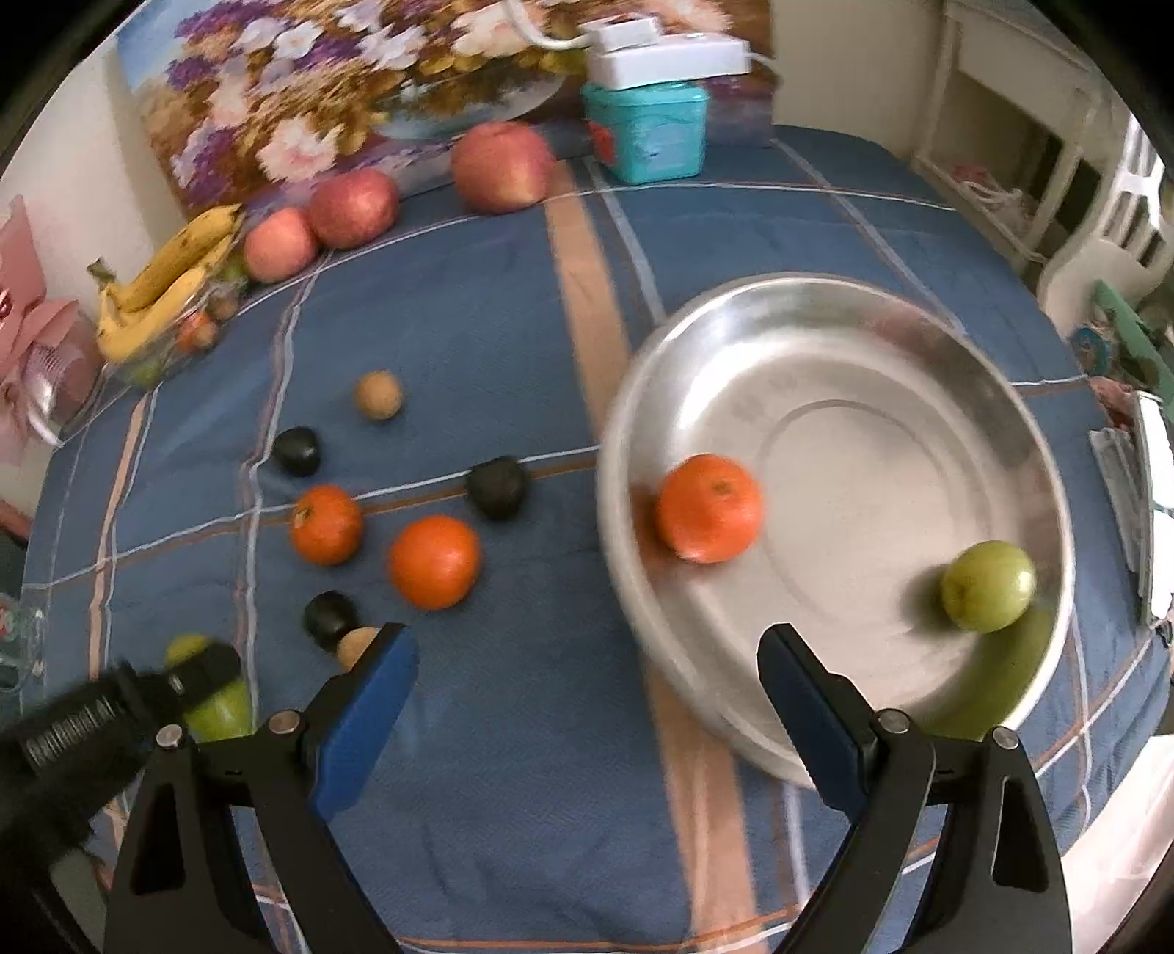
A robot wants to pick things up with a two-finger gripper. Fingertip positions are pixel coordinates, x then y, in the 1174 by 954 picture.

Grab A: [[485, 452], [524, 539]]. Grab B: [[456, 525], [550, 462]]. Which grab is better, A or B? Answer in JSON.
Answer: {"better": "A", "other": "blocked"}

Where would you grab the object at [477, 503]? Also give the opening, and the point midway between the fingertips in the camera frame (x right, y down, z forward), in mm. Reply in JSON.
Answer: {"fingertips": [[481, 460], [524, 530]], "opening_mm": 41, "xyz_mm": [-37, -5, 196]}

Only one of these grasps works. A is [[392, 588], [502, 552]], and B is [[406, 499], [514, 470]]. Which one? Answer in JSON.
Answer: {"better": "A", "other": "misses"}

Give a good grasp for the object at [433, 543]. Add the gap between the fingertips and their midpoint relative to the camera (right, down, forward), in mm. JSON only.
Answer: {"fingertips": [[407, 628], [481, 509]], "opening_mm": 60, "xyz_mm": [-59, 27, 182]}

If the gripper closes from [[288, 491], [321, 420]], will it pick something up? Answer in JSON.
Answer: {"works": true}

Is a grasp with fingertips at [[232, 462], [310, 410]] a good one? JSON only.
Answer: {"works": false, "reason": "misses"}

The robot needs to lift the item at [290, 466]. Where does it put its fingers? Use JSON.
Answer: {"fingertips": [[260, 481], [351, 432]]}

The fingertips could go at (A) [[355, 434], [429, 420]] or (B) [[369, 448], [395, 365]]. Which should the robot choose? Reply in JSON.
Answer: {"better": "B", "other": "slips"}

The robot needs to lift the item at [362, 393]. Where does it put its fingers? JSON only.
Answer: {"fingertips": [[350, 411], [420, 398]]}

